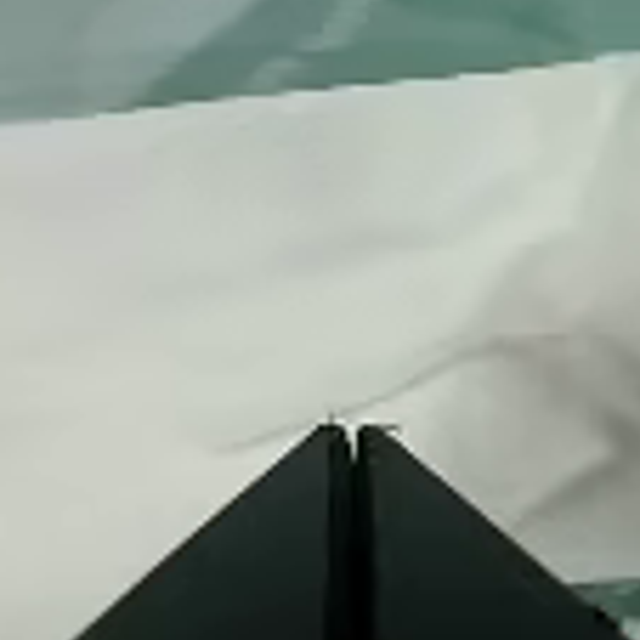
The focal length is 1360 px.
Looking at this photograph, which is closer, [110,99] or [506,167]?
[110,99]

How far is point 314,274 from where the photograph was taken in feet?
1.284

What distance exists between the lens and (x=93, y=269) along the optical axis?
350 millimetres

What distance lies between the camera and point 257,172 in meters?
0.373

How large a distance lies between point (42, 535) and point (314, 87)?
14.1 centimetres

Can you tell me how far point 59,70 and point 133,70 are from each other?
0.020 m

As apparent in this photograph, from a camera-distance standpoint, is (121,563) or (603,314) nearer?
(121,563)

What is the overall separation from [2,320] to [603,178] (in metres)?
0.218

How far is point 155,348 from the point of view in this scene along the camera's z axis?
365mm

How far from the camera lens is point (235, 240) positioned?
0.373m

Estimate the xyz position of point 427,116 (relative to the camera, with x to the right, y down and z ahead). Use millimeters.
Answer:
(32, -61, 406)

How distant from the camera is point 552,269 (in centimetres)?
45.2

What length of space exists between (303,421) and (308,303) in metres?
0.035

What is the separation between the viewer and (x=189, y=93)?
356 millimetres

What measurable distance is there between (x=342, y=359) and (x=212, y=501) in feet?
0.186

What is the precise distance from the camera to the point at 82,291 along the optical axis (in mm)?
349

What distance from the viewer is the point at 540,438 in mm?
461

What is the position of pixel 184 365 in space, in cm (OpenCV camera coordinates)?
(-3.7, 1.2, 37.1)

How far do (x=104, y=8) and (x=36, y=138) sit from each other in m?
0.036

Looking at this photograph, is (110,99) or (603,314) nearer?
(110,99)

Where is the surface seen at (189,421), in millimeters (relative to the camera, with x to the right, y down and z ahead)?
(-36, 28, 376)
